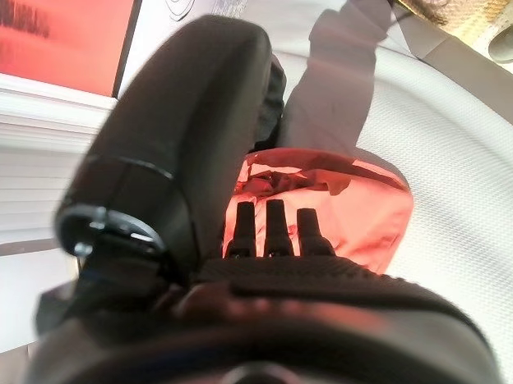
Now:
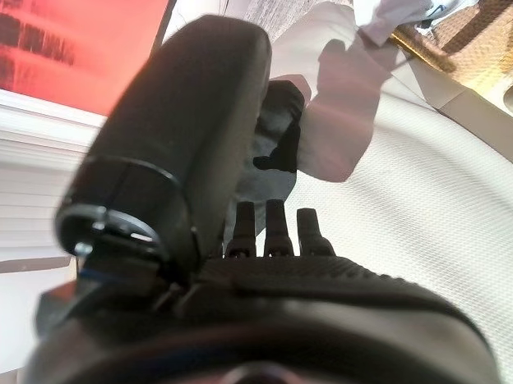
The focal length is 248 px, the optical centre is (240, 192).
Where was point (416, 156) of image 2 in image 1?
[397, 102]
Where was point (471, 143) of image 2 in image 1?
[451, 88]
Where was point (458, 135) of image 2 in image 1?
[439, 81]
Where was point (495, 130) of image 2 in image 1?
[476, 76]
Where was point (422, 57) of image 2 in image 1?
[406, 5]
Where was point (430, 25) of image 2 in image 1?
out of view
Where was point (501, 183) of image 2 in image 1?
[478, 125]
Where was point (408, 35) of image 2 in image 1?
out of view
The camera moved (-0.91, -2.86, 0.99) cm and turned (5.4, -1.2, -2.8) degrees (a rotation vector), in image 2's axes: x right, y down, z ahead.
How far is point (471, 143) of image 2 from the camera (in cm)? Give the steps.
Match in image 1: (451, 88)
Lens distortion: small
With the camera's turn undone = (451, 88) rotated by (-5.4, 1.2, 2.8) degrees = (457, 123)
Disparity in y = 123 - 143 = -20 px
Pixels from centre = 123 - 192 = -69 px
Depth = (focal length × move down - pixels from centre × move ahead) / disparity = (248 × (-2.86) - (-69) × 0.99) / (-20) = (-709.28 - (-68.31)) / (-20) = -640.97 / (-20) = 32.0 cm
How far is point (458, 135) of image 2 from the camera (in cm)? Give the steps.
Match in image 1: (439, 81)
Lens distortion: small
With the camera's turn undone = (439, 81) rotated by (-5.4, 1.2, 2.8) degrees = (445, 116)
Disparity in y = 116 - 135 = -19 px
Pixels from centre = 116 - 192 = -76 px
Depth = (focal length × move down - pixels from centre × move ahead) / disparity = (248 × (-2.86) - (-76) × 0.99) / (-19) = (-709.28 - (-75.24)) / (-19) = -634.04 / (-19) = 33.4 cm
